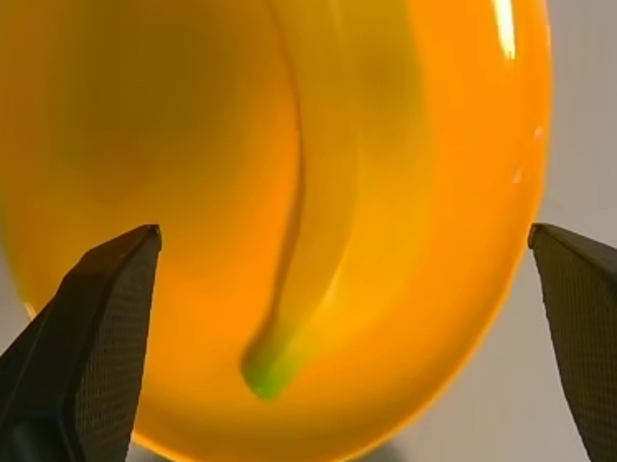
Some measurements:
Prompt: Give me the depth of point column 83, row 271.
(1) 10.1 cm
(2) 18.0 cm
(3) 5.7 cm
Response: (1)

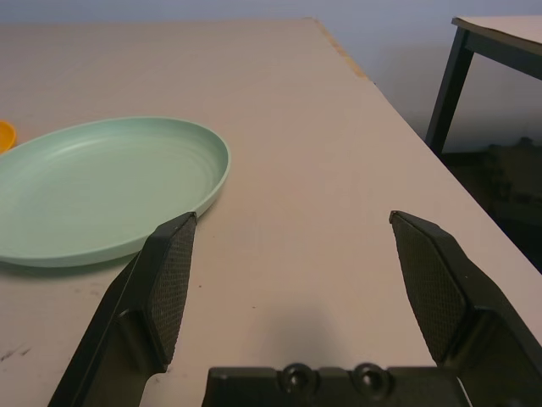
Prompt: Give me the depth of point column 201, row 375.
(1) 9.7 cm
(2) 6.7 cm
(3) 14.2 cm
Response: (3)

